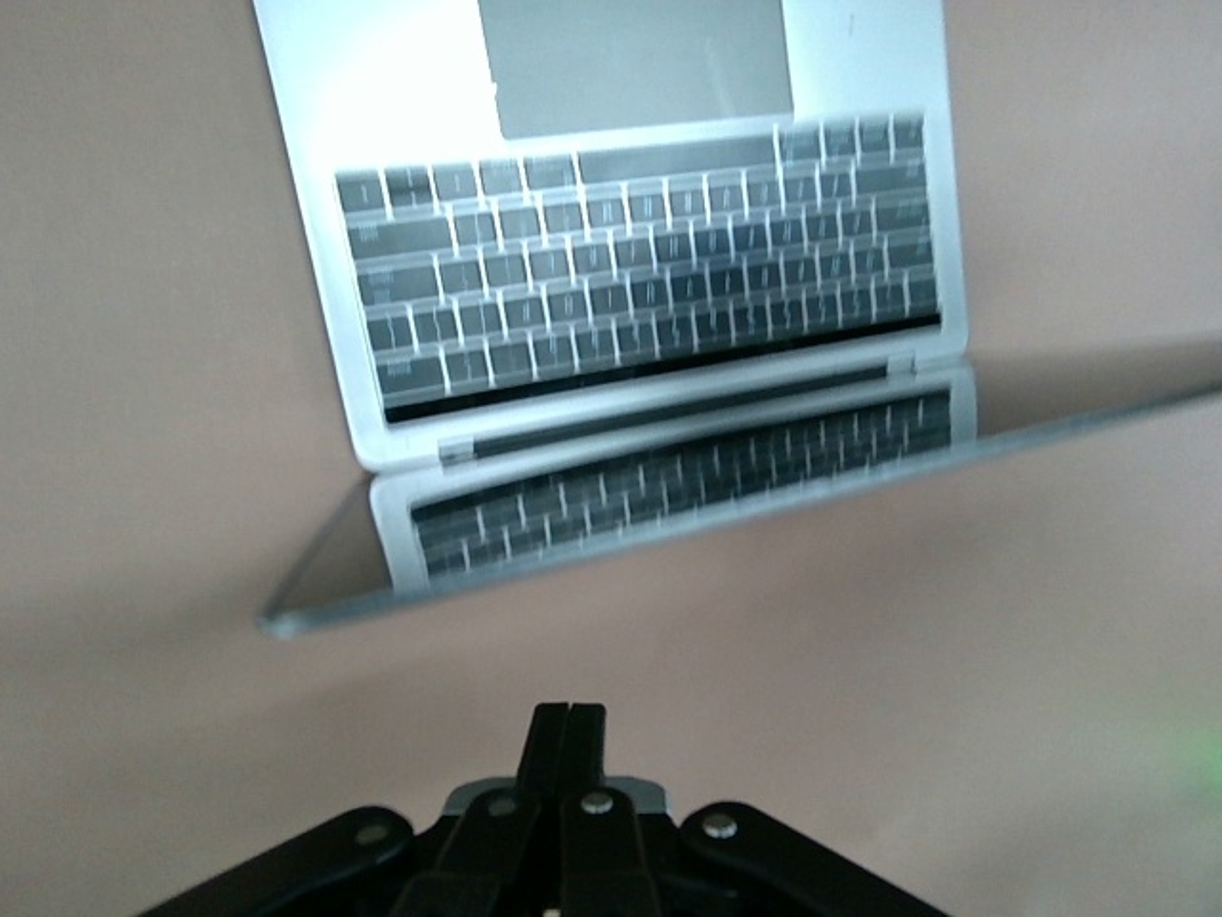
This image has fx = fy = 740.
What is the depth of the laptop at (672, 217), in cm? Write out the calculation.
Physical size ≈ 30.2 cm
Edge pixels: (310, 246), (955, 196)
Size in the image = √((955 - 310)² + (246 - 196)²) = 647 px
Depth = focal length × physical size / size in the image = 740 × 30.2 / 647 = 34.5 cm
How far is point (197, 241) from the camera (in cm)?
28.7
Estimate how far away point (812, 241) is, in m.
0.348
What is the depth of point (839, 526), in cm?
37.8
